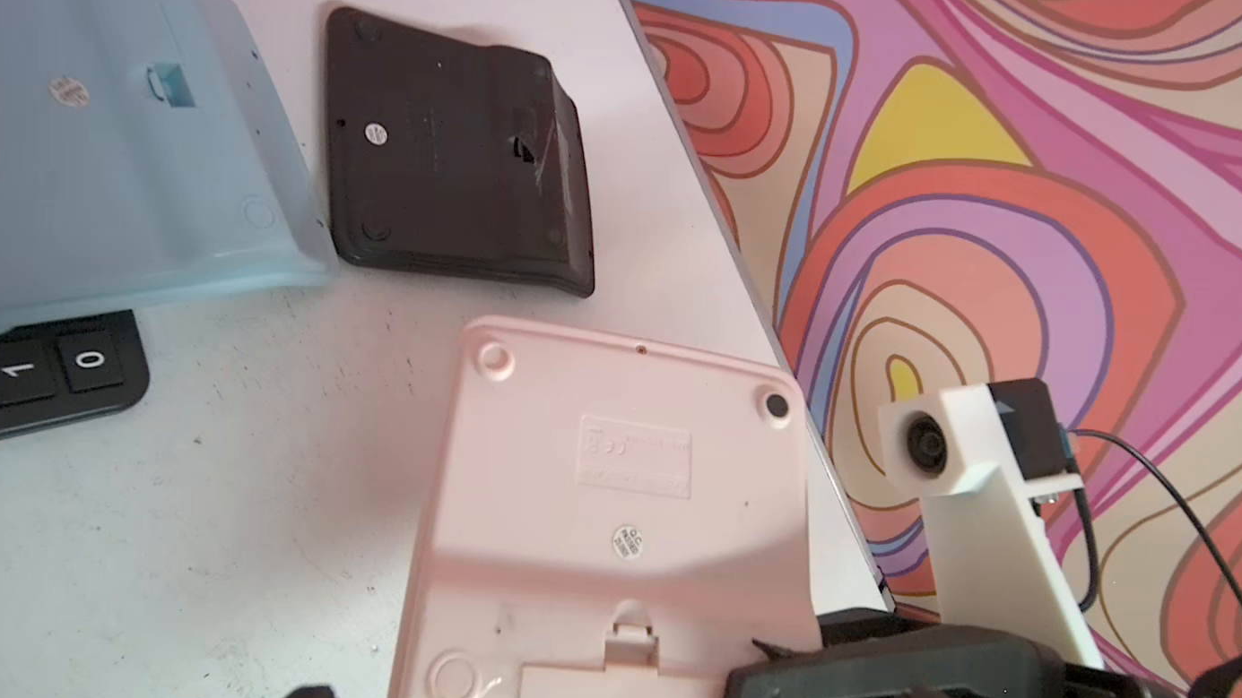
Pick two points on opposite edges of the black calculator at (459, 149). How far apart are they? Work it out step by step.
Physical span ~ 11.6 cm
Edges: (442, 275), (474, 44)
Span in the image = sqrt((474 - 442)**2 + (275 - 44)**2) = 233 px
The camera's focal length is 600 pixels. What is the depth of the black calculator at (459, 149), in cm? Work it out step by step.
Depth = focal length * physical span / span in the image = 600 * 11.6 / 233 = 29.9 cm
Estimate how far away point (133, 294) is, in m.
0.180
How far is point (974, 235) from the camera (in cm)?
41.5
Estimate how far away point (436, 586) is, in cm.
14.3
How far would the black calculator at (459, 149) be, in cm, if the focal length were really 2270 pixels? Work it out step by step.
Depth = focal length * physical span / span in the image = 2270 * 11.6 / 233 = 113.0 cm
